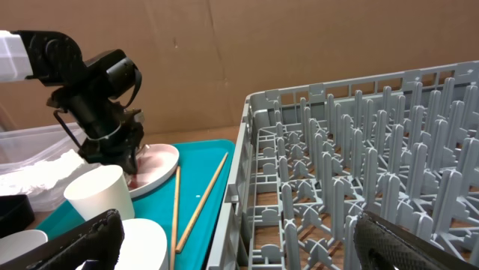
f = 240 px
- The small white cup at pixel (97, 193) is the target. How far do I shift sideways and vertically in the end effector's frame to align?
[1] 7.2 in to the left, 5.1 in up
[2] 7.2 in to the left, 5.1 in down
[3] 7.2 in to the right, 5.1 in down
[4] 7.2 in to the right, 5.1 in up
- [2]
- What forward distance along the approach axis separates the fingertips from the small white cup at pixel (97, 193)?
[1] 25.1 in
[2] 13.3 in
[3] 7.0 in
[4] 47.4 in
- [3]
